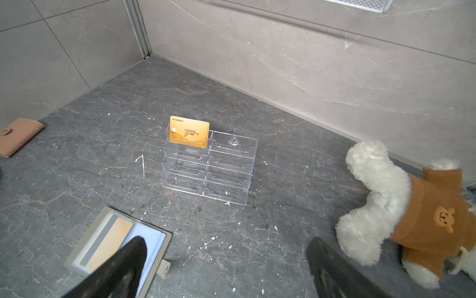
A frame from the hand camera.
What's the range from the camera to the gold credit card seen at (189, 130)? 36.8 centimetres
Sideways distance, fingertips to the gold credit card seen at (189, 130)? 9.2 centimetres to the left
